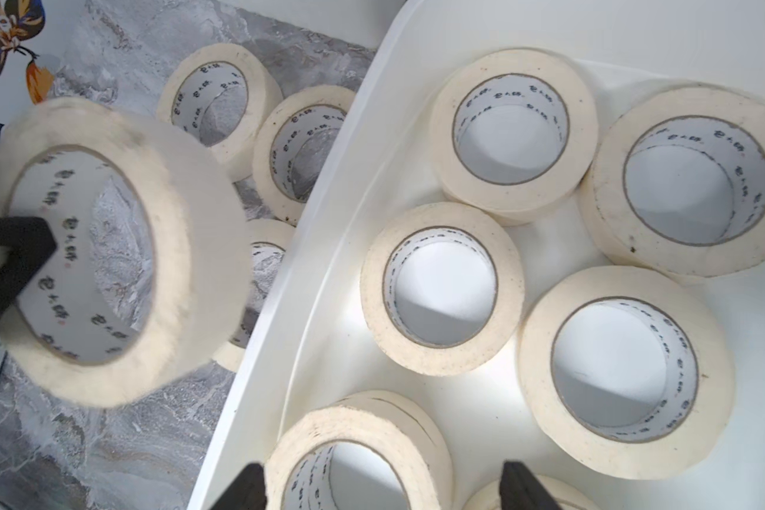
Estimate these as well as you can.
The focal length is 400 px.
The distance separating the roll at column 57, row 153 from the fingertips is 18.8 cm.
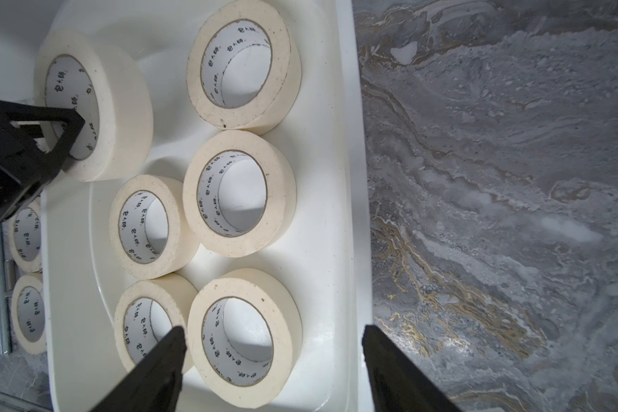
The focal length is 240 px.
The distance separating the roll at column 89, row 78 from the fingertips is 25.9 cm.
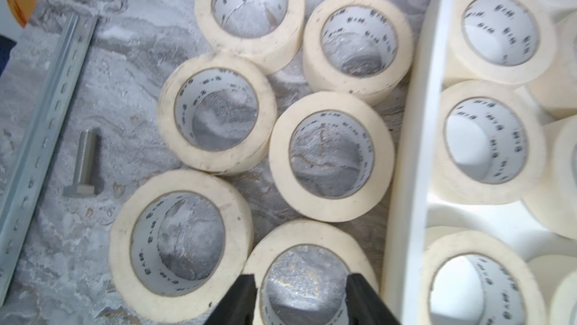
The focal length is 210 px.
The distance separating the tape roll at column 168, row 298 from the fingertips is 14.0 cm.
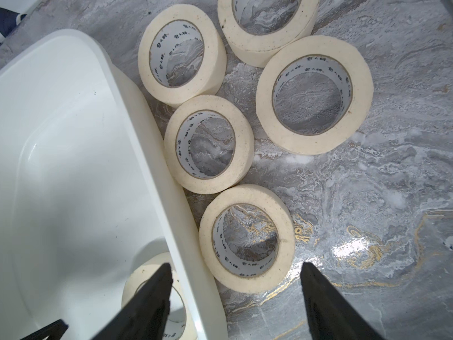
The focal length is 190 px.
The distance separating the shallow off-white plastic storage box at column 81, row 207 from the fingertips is 35.0 cm.
